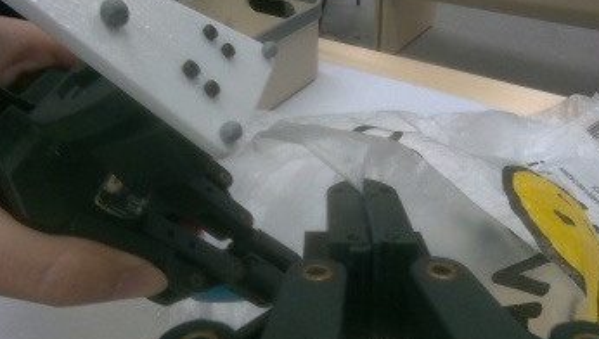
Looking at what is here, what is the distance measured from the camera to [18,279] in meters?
0.088

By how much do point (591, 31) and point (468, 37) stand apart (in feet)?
2.228

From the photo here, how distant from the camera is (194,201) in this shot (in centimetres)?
16.2

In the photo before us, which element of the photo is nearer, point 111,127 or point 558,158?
point 111,127

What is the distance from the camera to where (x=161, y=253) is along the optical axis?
0.383 ft

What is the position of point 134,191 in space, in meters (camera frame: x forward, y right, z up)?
(0.107, -0.045, -0.006)

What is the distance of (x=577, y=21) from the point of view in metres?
1.293

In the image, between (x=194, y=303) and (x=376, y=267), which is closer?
(x=376, y=267)

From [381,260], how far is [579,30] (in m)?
2.604

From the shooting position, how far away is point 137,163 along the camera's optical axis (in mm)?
95

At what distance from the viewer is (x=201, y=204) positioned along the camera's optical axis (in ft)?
0.539

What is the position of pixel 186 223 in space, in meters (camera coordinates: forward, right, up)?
(0.168, -0.049, -0.024)

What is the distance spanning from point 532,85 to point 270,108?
1.692 meters

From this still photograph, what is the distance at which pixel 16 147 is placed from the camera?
95 mm

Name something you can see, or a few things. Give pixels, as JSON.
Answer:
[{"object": "plastic bag", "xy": [409, 185]}]

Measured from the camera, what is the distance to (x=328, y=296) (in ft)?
0.250

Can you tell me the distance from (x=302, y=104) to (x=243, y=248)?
0.909 ft

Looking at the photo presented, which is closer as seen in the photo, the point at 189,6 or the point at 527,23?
the point at 189,6
